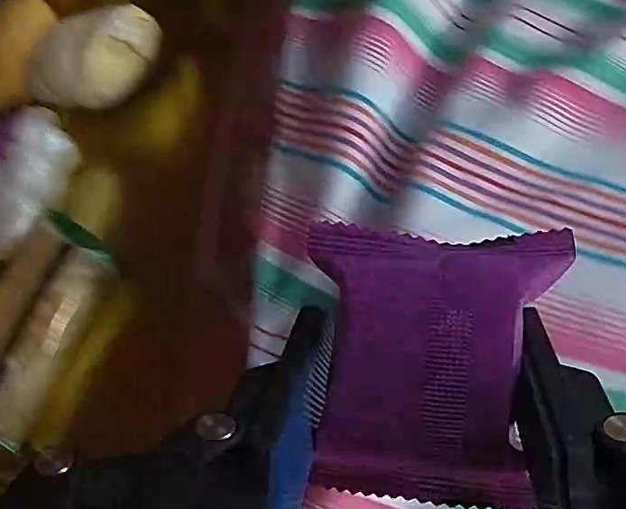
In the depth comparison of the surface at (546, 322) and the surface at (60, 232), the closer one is the surface at (546, 322).
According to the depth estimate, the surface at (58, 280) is 22.0 centimetres from the camera.
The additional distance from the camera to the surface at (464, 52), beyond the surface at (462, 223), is 3.2 centimetres.
